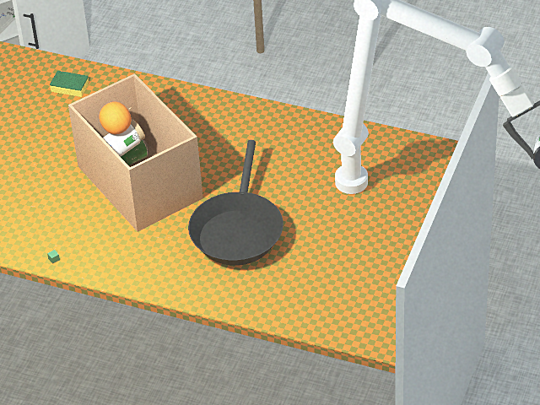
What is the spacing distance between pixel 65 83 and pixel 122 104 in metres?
0.310

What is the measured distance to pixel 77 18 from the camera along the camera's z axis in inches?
249.74

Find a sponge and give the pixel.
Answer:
(69, 83)

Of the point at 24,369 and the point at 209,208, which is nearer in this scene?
the point at 209,208

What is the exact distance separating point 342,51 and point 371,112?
1.087 ft

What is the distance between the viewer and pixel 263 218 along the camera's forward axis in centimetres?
476.3

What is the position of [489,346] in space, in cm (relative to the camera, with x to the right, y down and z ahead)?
(64.5, 42.2, 547.4)

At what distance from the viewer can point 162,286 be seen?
461.7 cm

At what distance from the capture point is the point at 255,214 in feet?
15.659

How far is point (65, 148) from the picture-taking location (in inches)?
196.18

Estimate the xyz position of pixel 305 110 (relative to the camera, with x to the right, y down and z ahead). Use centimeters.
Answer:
(9.7, -24.8, 504.7)

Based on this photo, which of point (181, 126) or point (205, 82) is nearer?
point (181, 126)

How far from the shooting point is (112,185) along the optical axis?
4.757m

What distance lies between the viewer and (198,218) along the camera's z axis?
4.740 m

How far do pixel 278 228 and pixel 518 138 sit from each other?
2.222 feet

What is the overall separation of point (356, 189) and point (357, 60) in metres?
0.436

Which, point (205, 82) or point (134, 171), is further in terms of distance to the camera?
point (205, 82)

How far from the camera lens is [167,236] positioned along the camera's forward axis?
4.737m
